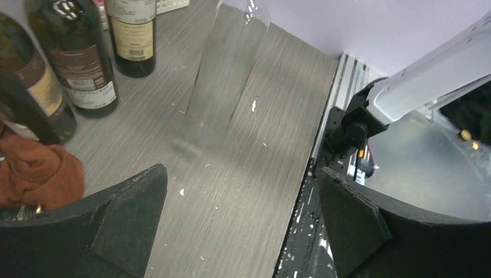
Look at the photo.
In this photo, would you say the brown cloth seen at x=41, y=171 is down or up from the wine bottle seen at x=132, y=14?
down
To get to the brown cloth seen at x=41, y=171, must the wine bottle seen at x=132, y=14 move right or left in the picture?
left
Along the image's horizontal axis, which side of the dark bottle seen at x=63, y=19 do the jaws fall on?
right
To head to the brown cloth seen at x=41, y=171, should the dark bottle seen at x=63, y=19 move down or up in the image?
down
